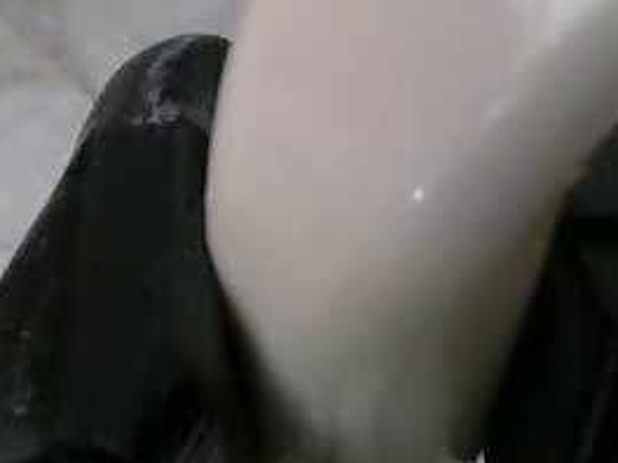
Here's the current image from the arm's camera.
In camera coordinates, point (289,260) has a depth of 6.0 centimetres.
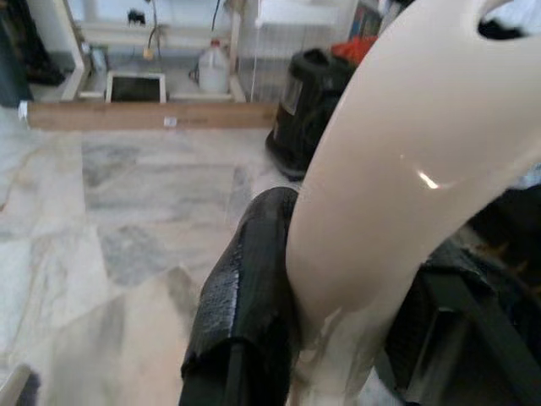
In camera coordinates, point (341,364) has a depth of 7.1 centimetres.
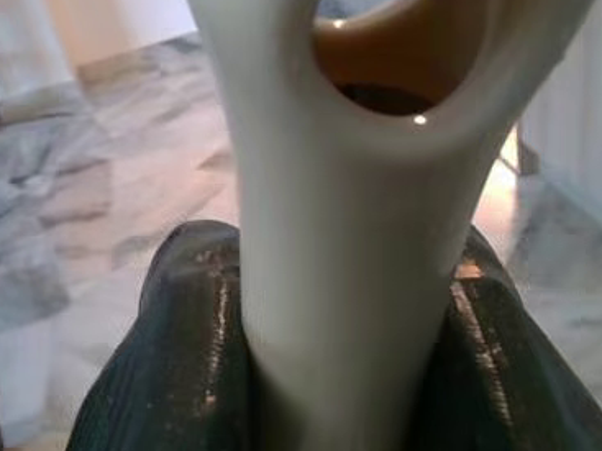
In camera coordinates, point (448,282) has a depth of 6.2 centimetres.
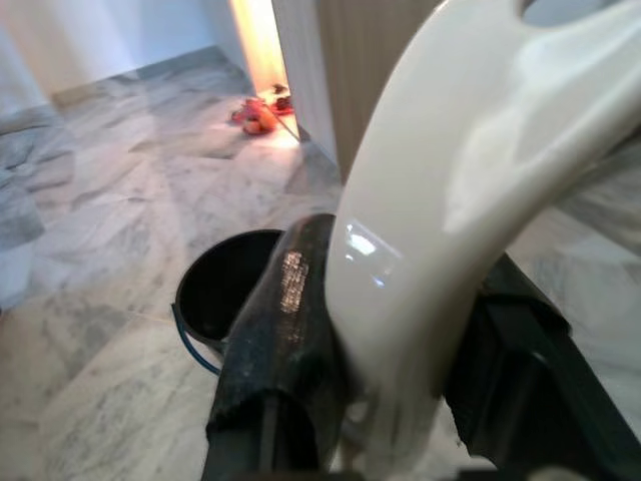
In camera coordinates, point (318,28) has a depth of 106.8 centimetres.
